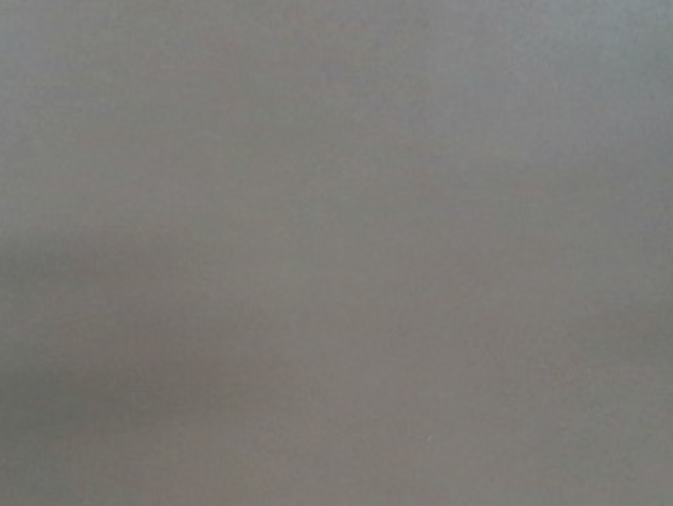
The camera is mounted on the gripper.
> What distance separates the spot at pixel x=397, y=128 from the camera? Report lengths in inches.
Around 20 inches.
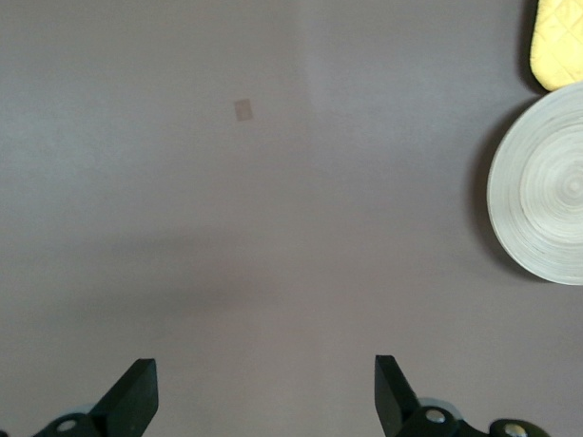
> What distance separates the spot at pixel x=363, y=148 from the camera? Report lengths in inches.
Around 22 inches.
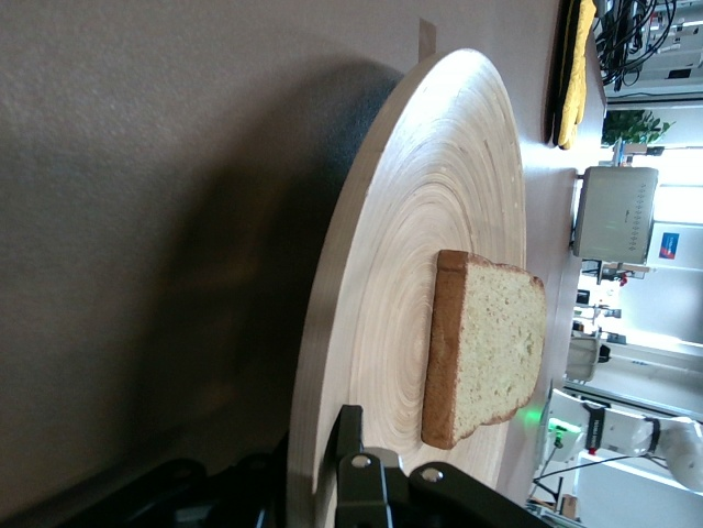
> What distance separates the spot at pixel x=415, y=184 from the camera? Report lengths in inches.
Around 8 inches.
